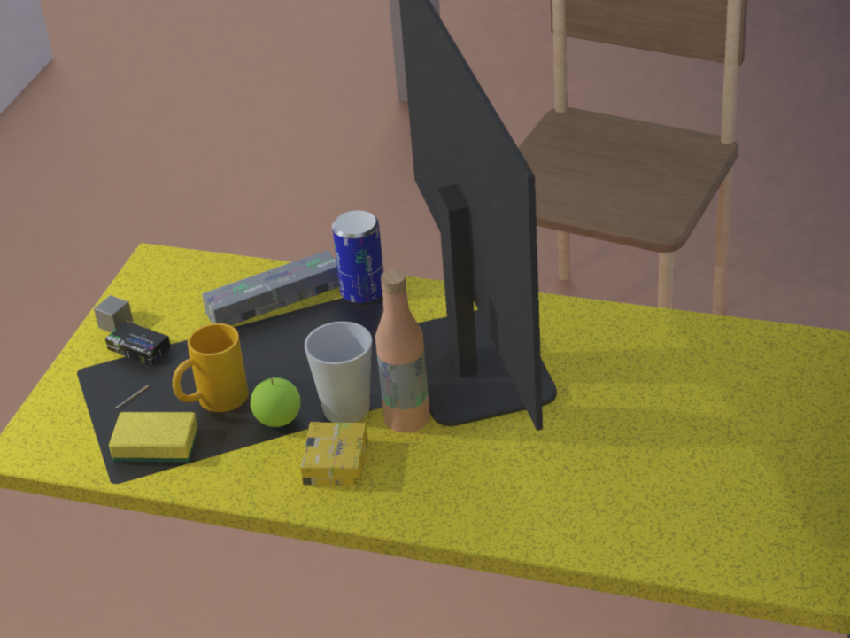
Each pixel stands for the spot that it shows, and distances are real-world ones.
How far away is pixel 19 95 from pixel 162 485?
295.2 centimetres

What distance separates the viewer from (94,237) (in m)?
4.169

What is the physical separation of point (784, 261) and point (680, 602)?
2116 mm

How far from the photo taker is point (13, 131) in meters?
4.617

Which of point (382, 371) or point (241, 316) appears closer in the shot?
point (382, 371)

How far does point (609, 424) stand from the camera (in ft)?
6.952

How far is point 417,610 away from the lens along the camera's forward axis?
10.186ft

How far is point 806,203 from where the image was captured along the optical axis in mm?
4075

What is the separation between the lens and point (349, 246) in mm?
2294

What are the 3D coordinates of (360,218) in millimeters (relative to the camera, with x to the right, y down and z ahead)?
(-91, -142, 2314)

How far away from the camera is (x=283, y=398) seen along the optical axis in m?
2.124

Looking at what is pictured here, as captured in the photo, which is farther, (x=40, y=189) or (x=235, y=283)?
(x=40, y=189)

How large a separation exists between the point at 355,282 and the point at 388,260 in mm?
1677

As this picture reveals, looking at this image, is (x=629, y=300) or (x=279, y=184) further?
(x=279, y=184)

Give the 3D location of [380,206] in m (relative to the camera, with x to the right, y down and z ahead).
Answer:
(-0.114, -0.289, 4.195)

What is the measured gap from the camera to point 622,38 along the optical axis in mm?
3444

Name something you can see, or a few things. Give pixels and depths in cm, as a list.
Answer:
- box [335, 454]: 206.5 cm

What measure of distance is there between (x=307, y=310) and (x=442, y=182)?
314 mm
